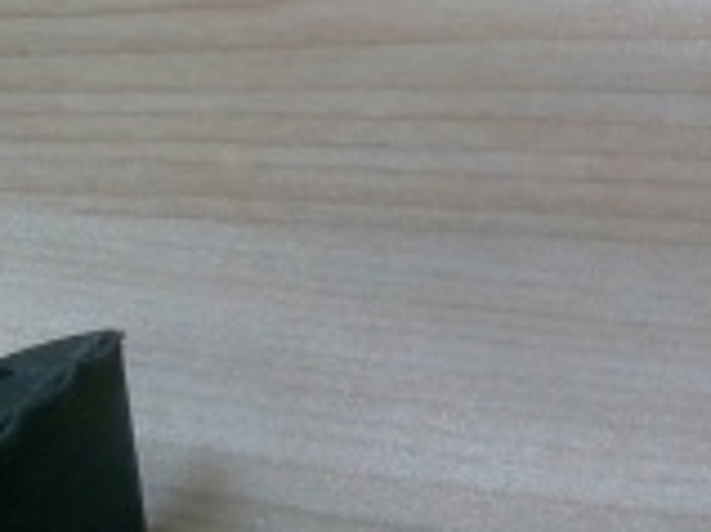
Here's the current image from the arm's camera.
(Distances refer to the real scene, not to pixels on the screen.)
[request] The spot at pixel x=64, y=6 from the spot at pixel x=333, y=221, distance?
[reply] Around 52 millimetres.
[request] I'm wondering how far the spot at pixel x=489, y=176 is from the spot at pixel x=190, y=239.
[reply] Around 36 millimetres.
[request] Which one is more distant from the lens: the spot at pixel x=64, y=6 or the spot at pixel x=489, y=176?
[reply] The spot at pixel x=64, y=6.
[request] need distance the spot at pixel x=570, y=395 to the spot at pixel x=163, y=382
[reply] Around 44 millimetres.
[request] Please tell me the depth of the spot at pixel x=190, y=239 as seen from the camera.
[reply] Around 119 millimetres.
